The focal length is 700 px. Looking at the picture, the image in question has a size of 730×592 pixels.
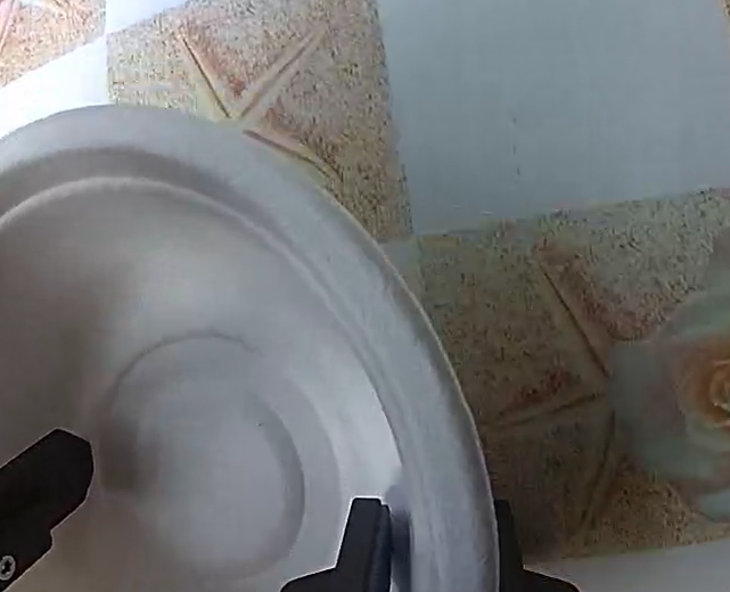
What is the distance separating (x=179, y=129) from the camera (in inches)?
4.07

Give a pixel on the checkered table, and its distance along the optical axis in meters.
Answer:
(539, 51), 0.128 meters

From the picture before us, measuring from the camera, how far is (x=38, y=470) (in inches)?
5.15

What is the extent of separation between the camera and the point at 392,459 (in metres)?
0.126

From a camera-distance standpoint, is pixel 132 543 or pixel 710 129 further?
pixel 132 543

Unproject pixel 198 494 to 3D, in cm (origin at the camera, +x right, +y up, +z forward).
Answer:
(-3.6, -4.2, 14.3)

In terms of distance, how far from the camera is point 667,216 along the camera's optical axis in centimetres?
12.0

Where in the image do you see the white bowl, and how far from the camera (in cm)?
(153,384), 14.6 cm

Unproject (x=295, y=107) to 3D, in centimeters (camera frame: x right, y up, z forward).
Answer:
(-1.5, 3.9, 14.3)

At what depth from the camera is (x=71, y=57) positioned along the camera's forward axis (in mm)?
164

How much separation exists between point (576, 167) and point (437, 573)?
76 mm

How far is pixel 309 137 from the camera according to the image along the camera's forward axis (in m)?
0.142

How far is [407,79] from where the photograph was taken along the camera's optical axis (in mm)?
136

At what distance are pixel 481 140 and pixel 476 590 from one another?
0.081m

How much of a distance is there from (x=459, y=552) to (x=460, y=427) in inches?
0.69

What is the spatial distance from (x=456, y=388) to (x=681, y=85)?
0.246 ft

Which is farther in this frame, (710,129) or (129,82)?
(129,82)

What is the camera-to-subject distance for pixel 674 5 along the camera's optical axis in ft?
0.390
